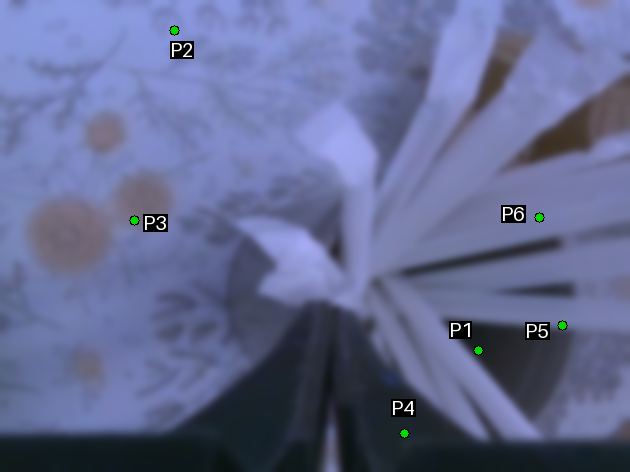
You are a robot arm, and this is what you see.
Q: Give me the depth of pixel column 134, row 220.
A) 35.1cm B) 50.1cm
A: A) 35.1cm
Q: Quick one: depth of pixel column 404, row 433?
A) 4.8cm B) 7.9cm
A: B) 7.9cm
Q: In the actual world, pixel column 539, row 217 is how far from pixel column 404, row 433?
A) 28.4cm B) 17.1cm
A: B) 17.1cm
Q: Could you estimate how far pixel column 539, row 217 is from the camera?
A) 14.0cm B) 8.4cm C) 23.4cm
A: C) 23.4cm
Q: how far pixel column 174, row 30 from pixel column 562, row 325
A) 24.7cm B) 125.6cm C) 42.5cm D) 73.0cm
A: A) 24.7cm
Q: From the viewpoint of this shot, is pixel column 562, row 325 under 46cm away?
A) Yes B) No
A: A) Yes
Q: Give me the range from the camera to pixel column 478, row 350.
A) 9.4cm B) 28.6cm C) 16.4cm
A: B) 28.6cm
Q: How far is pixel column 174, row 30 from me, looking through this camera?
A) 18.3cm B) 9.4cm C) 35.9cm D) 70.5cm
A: C) 35.9cm
